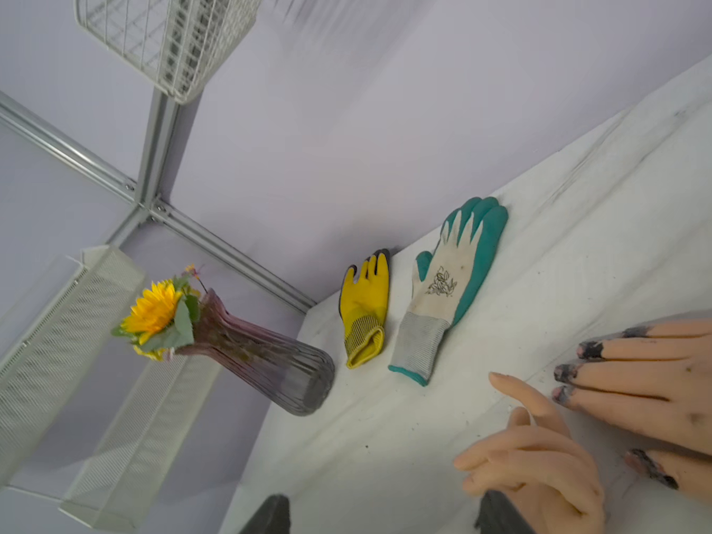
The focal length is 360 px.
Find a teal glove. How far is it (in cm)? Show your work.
Position in the image: (451, 271)
Opposite edges: (396, 371), (487, 198)
Size in the image = √((487 - 396)² + (371 - 198)²) = 195 px
True size ≈ 21.7 cm
Distance from the camera = focal length · true size / size in the image = 360 · 21.7 / 195 = 40.1 cm
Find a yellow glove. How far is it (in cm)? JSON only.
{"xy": [367, 289], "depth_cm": 56.7}
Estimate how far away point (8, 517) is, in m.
0.515
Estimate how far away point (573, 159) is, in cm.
36.8
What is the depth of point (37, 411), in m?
0.537
